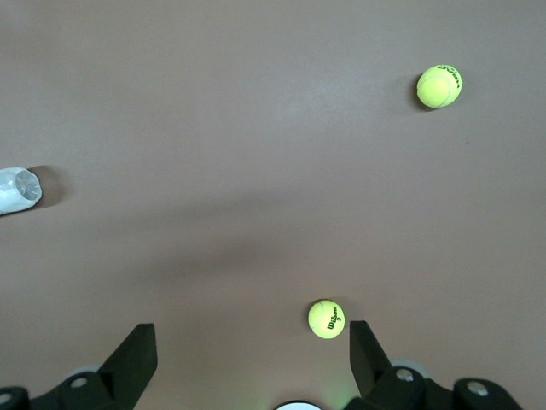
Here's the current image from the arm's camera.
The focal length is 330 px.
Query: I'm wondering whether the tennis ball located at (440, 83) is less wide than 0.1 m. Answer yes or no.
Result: Yes
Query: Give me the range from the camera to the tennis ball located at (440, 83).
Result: 0.522 m
